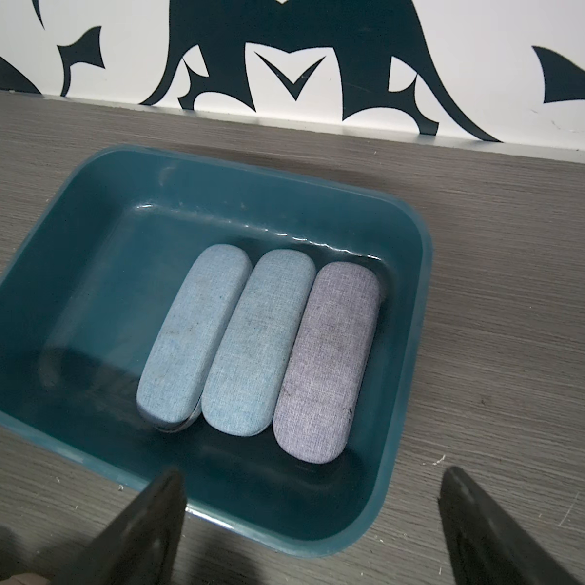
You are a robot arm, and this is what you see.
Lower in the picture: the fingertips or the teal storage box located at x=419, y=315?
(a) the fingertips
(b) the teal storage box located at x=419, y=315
(a) the fingertips
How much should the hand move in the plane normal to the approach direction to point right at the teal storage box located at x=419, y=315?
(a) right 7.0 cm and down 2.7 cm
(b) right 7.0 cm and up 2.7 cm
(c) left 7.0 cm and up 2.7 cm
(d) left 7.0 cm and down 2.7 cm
(a) right 7.0 cm and down 2.7 cm
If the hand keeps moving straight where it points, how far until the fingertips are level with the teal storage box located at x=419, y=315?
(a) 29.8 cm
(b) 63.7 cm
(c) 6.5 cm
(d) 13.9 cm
(d) 13.9 cm
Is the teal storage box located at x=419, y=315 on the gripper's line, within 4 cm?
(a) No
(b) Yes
(a) No
